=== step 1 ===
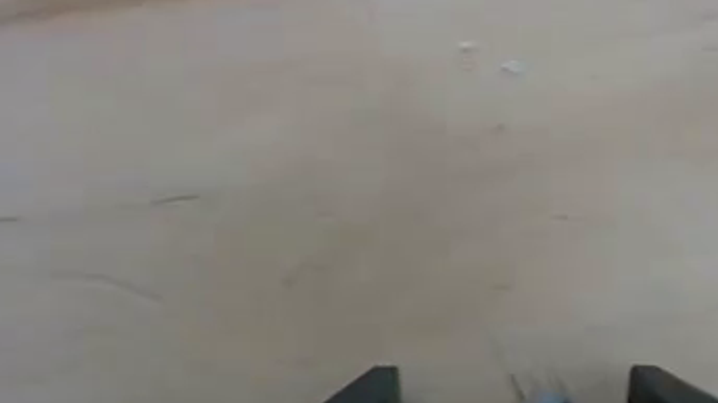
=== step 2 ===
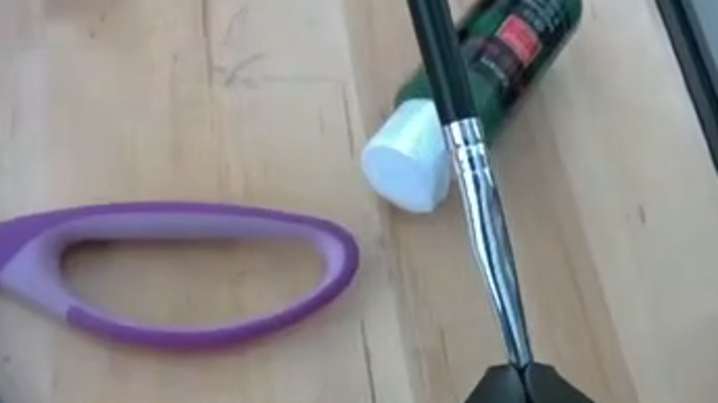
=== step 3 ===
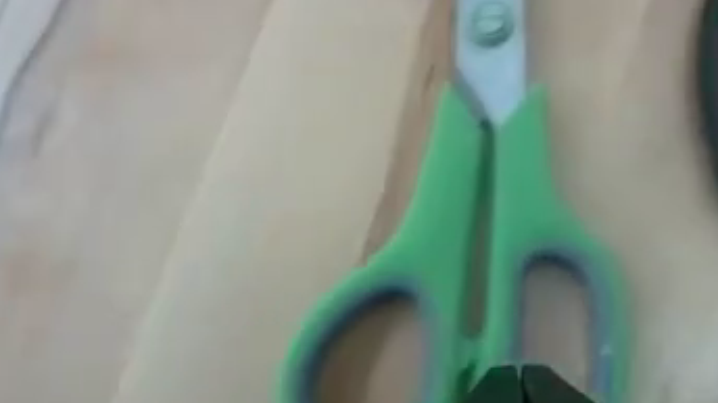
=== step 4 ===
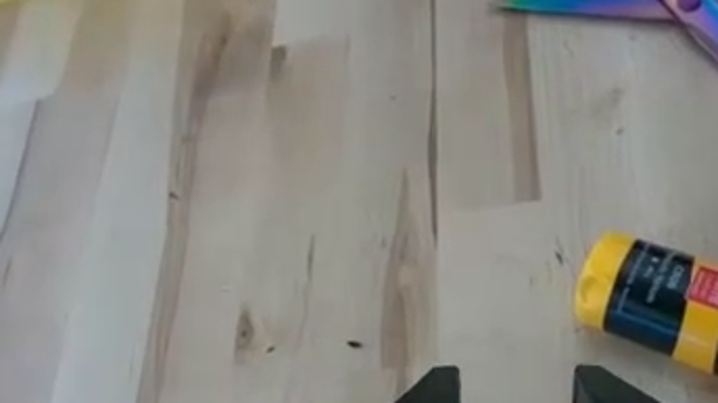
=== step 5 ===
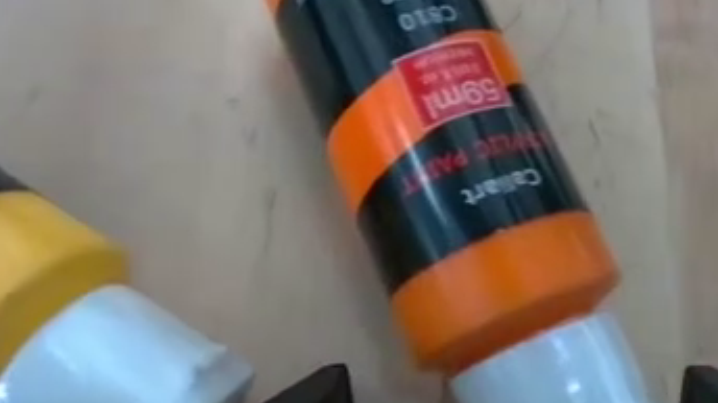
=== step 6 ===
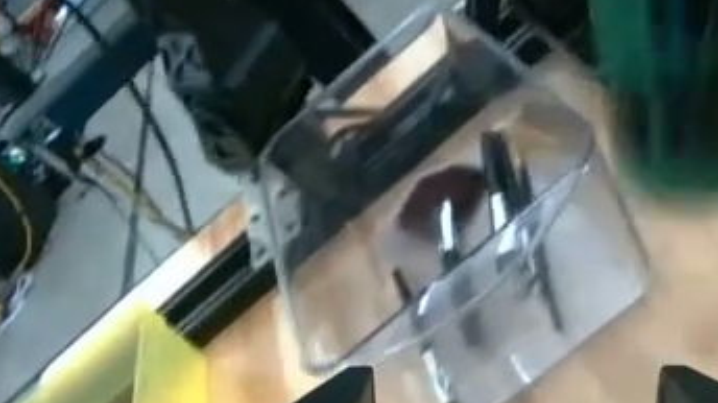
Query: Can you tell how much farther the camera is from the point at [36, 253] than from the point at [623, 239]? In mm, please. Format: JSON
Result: {"estimate_mm": 4220}
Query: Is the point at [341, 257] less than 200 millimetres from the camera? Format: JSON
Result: {"estimate": false}
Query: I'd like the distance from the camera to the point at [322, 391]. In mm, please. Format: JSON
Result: {"estimate_mm": 95}
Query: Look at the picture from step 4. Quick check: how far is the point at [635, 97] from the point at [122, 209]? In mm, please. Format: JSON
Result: {"estimate_mm": 244}
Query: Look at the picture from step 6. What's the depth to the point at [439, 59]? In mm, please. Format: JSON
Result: {"estimate_mm": 467}
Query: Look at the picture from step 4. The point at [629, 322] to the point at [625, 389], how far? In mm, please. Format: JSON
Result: {"estimate_mm": 124}
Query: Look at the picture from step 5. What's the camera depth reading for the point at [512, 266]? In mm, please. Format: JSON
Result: {"estimate_mm": 86}
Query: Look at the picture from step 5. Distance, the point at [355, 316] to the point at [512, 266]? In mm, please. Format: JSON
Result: {"estimate_mm": 36}
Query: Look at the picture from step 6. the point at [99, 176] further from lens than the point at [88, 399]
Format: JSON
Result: {"estimate": true}
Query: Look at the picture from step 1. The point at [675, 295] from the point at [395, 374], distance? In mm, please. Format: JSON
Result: {"estimate_mm": 51}
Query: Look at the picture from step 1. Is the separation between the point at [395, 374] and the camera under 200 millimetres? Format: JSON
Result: {"estimate": true}
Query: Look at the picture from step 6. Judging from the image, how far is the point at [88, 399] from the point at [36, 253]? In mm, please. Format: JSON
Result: {"estimate_mm": 4316}
